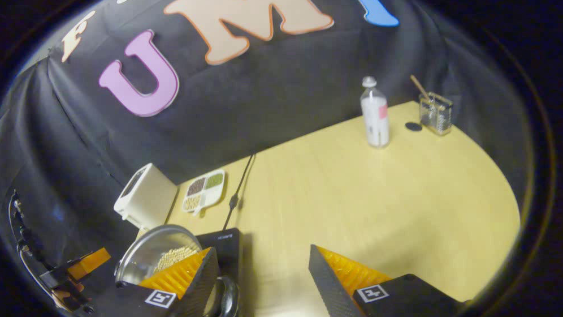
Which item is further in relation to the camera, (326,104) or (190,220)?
(326,104)

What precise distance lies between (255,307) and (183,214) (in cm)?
38.0

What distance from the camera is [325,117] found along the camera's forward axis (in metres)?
0.55

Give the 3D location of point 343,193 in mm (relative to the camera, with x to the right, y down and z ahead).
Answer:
(123, 75, 334)

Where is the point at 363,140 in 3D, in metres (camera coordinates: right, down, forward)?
(0.220, -0.059, 0.449)

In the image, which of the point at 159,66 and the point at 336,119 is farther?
the point at 336,119

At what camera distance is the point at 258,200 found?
0.41 meters

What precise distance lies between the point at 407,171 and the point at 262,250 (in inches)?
13.25

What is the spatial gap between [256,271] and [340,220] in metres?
0.18

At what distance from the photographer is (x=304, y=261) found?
25.1 cm

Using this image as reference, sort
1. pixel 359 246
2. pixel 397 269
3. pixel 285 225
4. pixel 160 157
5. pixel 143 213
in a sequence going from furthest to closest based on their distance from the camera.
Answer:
1. pixel 160 157
2. pixel 143 213
3. pixel 285 225
4. pixel 359 246
5. pixel 397 269

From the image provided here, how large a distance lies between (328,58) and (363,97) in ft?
0.59

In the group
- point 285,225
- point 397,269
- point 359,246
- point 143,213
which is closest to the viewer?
point 397,269

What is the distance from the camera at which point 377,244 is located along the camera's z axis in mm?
223

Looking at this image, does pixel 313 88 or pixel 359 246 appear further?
pixel 313 88

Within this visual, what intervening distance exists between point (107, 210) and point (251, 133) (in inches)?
34.65

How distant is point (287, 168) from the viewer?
464mm

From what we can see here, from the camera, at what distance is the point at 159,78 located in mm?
368

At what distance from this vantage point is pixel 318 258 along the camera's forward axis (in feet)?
0.38

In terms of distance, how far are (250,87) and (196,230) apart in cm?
44.8

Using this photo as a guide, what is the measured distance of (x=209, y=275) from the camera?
0.10 meters

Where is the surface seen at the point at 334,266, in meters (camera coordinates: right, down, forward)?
(0.039, 0.081, 0.100)

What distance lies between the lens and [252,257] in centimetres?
28.5
